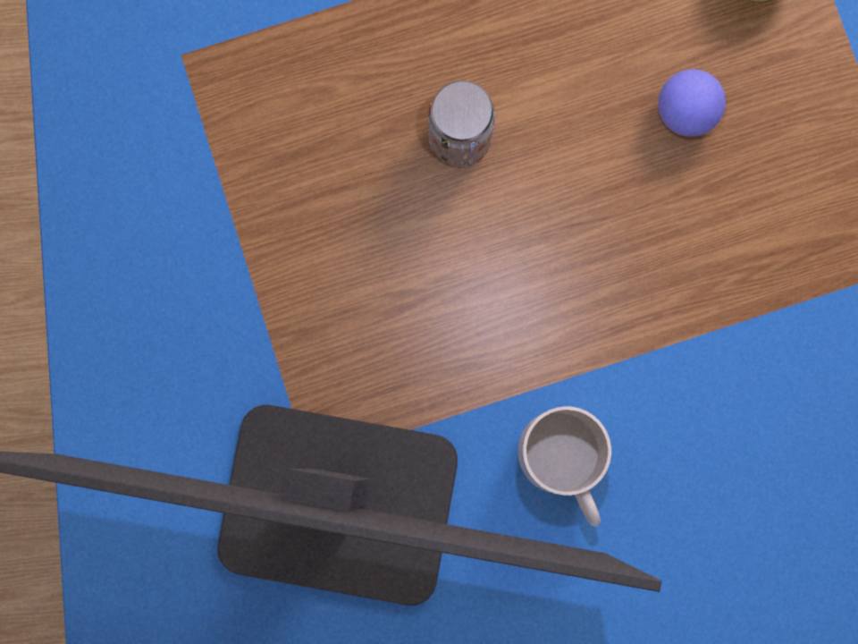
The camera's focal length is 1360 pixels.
Can you tell how far the ball at pixel (692, 103) is from the camera?
Answer:
The depth is 1.34 m.
What is the range offset of the spot at (475, 86) behind the monitor at pixel (326, 503)?
Answer:
About 0.21 m.
Is the spot at (161, 178) nearer than 0.56 m to the camera or not? (Y/N)
Answer:
N
Measure the ball at pixel (692, 103) to the spot at (475, 86), straight line.
Answer:
About 0.22 m, straight-line.
Camera-to-mug at pixel (566, 454) range?
Answer:
The depth is 1.36 m.
Give me the range from the camera to the jar at pixel (461, 123).
Answer:
Depth: 1.29 m.
